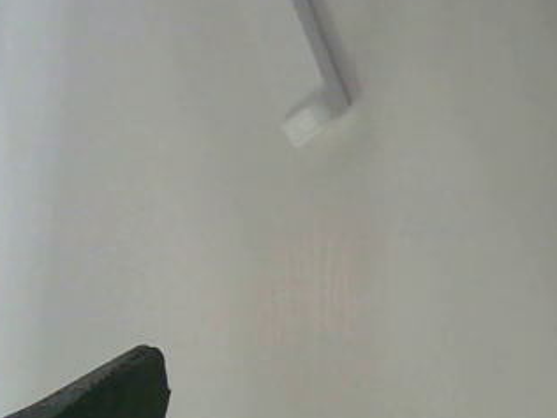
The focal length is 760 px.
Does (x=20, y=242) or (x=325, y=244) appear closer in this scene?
(x=325, y=244)

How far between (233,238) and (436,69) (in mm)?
143

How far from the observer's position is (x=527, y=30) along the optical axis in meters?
0.355

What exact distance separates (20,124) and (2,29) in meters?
0.097

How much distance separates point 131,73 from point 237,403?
24.0 centimetres

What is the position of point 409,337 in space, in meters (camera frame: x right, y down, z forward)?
(0.062, 0.060, 0.347)

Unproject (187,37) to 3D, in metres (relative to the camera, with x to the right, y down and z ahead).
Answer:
(-0.054, -0.106, 0.502)

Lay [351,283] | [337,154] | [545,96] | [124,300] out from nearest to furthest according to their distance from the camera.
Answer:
[545,96] < [351,283] < [337,154] < [124,300]

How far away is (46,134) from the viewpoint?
22.21 inches

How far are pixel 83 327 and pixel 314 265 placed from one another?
0.171 meters

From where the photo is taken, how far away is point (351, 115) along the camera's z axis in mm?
404

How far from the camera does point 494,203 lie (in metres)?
0.340

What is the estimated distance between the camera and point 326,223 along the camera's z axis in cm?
39.4

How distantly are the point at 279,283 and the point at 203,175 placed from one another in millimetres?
91

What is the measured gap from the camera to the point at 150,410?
5.53 inches

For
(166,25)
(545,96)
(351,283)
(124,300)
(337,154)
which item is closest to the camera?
(545,96)

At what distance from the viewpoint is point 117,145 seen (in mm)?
514

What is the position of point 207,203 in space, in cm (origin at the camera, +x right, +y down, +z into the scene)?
(-3.9, -0.2, 45.0)

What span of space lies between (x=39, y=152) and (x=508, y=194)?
0.352 m

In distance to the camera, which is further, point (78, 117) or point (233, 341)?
point (78, 117)

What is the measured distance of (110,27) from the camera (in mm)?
553

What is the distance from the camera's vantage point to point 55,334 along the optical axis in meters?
0.498

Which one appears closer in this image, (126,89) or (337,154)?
(337,154)
